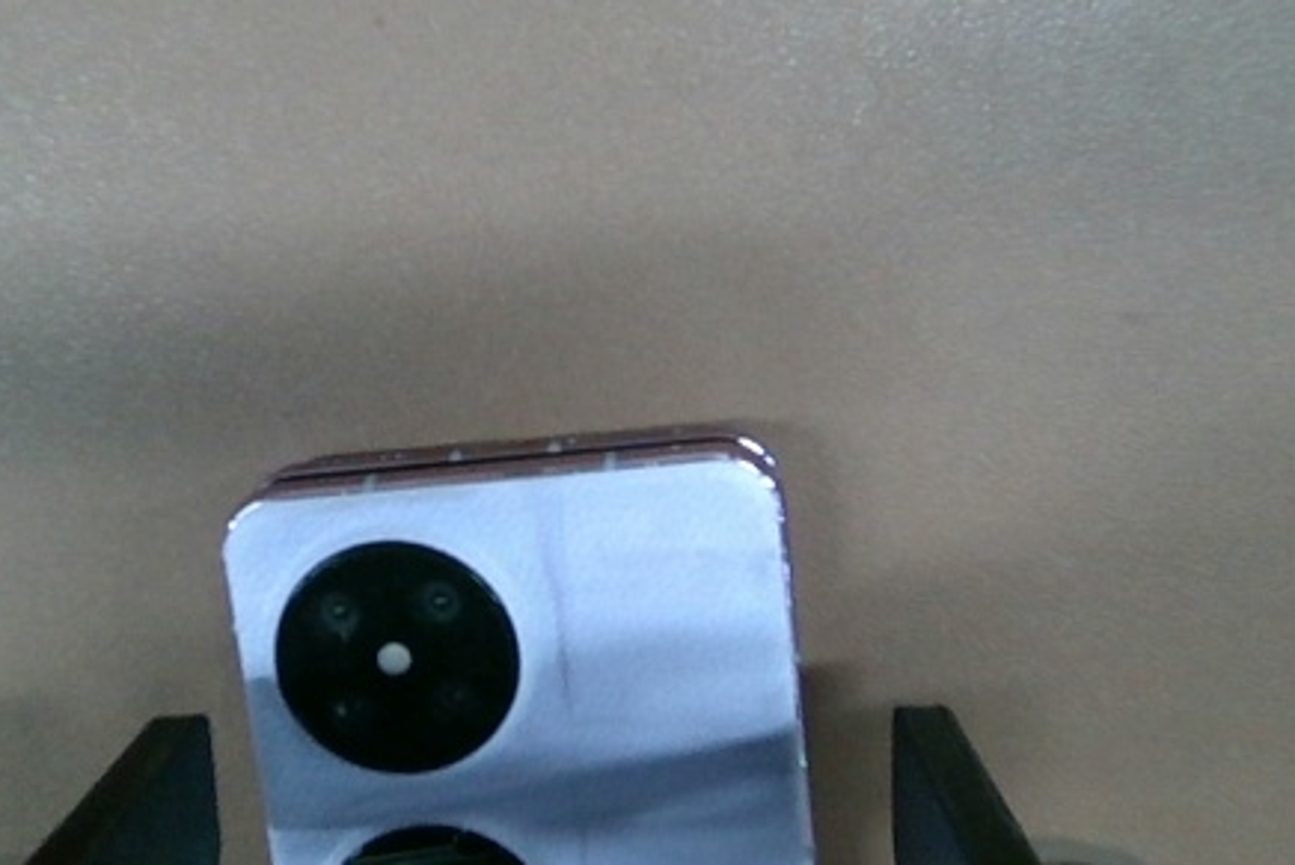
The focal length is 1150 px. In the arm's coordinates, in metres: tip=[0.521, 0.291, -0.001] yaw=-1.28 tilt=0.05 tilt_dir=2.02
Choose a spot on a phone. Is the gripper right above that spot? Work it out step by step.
Phone: pixel (521, 649)
Where the gripper would land: (554, 729)
Offset right in the image ≈ -0.003 m
Offset up in the image ≈ 0.018 m
Image right, in the arm's axes = (cos(yaw), sin(yaw)) = (cos(-1.28), sin(-1.28)) = (0.287, -0.958)
Image up, in the arm's axes = (-sin(yaw), cos(yaw)) = (0.958, 0.287)
Move = offset right × image right + offset up × image up = -0.003 × (0.287, -0.958) + 0.018 × (0.958, 0.287) = (0.016, 0.008) m
Goal = tip + move = (0.521, 0.291) + (0.016, 0.008) = (0.537, 0.299) m
Length of the move = √(0.016² + 0.008²) = 0.018 m
Lined up (within 0.02 m)? 0.018 < 0.02, so yes
